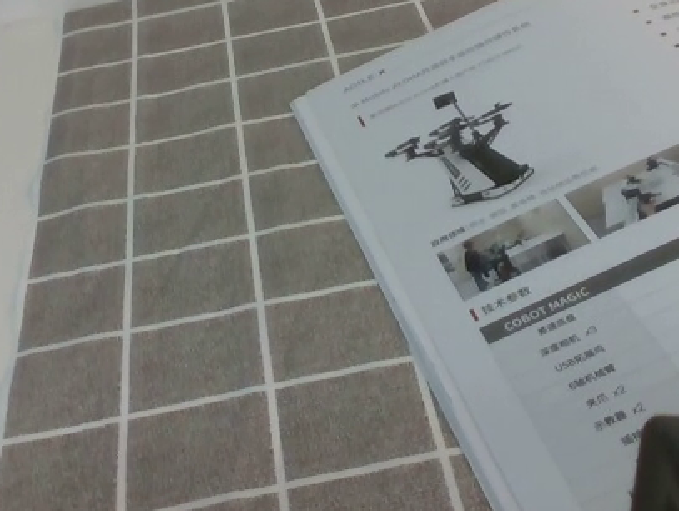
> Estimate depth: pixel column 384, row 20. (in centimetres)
50.1 centimetres
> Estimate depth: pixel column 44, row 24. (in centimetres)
55.6 centimetres
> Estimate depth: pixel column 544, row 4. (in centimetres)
46.3 centimetres
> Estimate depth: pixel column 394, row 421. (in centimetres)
31.6 centimetres
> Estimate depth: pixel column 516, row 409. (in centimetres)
30.6 centimetres
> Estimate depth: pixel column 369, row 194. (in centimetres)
39.6 centimetres
